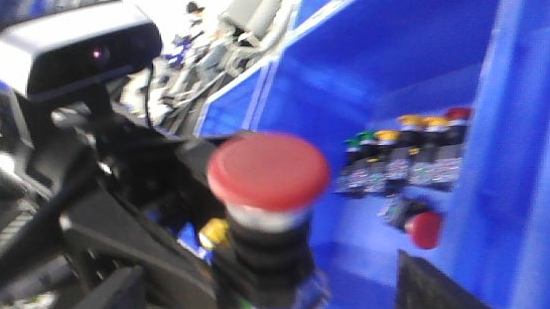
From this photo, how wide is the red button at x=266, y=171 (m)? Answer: 0.037
